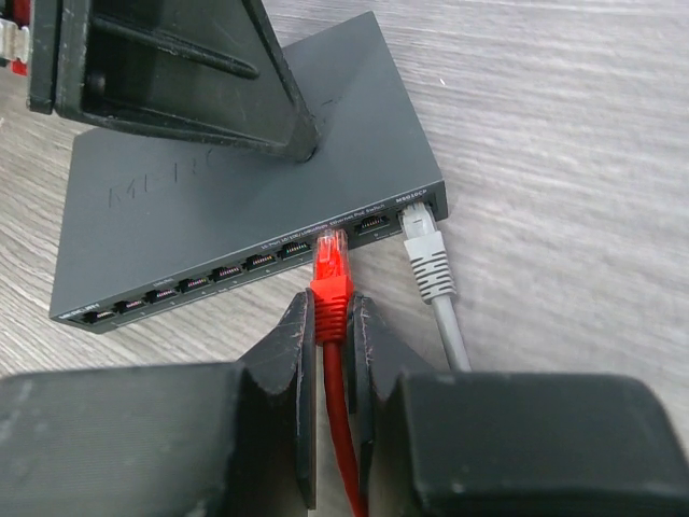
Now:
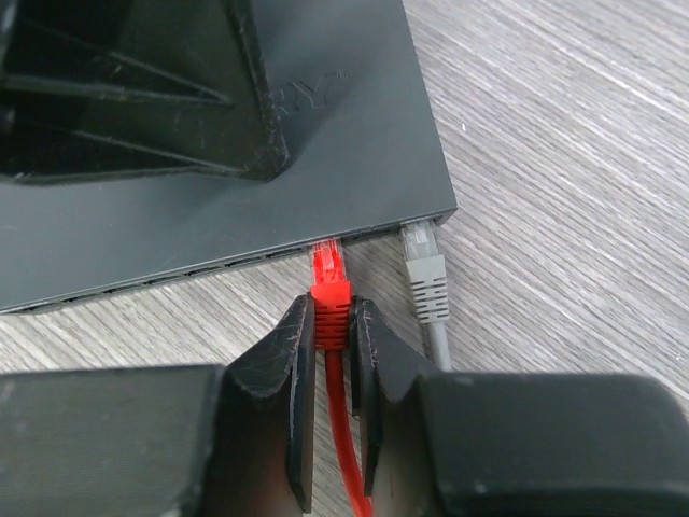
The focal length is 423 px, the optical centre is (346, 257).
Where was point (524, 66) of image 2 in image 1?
[482, 25]
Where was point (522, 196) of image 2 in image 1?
[510, 112]
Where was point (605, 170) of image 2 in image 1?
[581, 70]
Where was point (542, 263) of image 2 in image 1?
[546, 155]
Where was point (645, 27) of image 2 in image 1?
out of view
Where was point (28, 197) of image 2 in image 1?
[105, 212]
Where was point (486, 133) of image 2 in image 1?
[462, 78]
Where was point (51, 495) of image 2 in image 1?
on the gripper
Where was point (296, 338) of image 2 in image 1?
on the gripper
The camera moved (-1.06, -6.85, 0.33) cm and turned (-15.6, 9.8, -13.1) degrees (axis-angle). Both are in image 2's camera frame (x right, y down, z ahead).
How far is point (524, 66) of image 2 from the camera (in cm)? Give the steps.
Same point in image 1: (482, 25)
Lens distortion: small
Corrected for the turn = (482, 25) rotated by (15.6, -9.8, 13.1) degrees = (494, -97)
Shift in y = -97 - 66 = -163 px
Pixels from centre = -97 - 257 = -354 px
Depth = (focal length * move down - pixels from centre * move ahead) / shift = (423 * (-6.85) - (-354) * 0.33) / (-163) = (-2897.55 - (-116.82)) / (-163) = -2780.73 / (-163) = 17.1 cm
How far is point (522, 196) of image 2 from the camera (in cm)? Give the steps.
Same point in image 1: (510, 112)
Lens distortion: small
Corrected for the turn = (510, 112) rotated by (15.6, -9.8, 13.1) degrees = (490, 19)
Shift in y = 19 - 196 = -177 px
Pixels from centre = 19 - 257 = -238 px
Depth = (focal length * move down - pixels from centre * move ahead) / shift = (423 * (-6.85) - (-238) * 0.33) / (-177) = (-2897.55 - (-78.54)) / (-177) = -2819.01 / (-177) = 15.9 cm
